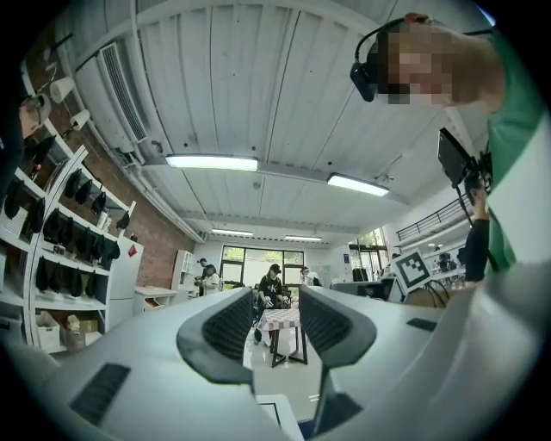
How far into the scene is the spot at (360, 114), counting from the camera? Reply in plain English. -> The spot at (360, 114) lies at roughly 1.16 meters from the camera.
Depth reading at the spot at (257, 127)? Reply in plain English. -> The distance from the camera to the spot at (257, 127) is 1.46 meters.
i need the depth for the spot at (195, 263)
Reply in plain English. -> The estimated depth of the spot at (195, 263) from the camera is 4.44 meters.
